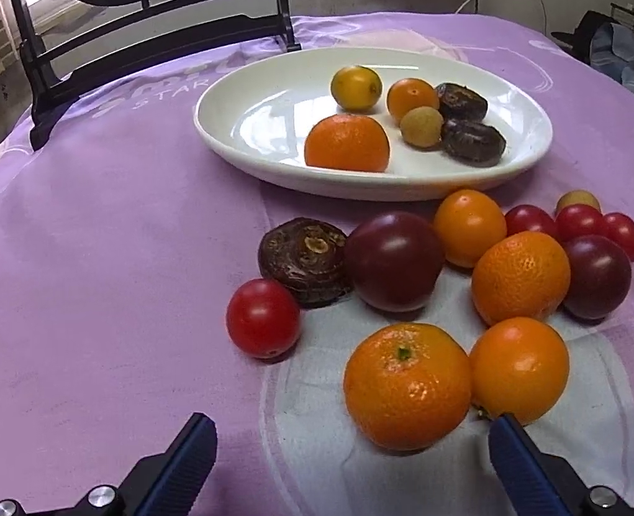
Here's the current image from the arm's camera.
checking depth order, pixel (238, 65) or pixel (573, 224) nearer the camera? Pixel (573, 224).
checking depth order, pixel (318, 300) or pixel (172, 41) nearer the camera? Pixel (318, 300).
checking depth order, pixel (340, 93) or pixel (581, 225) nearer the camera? Pixel (581, 225).
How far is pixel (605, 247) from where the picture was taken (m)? Roughly 0.132 m.
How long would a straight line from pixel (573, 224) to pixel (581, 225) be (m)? Roughly 0.005 m.
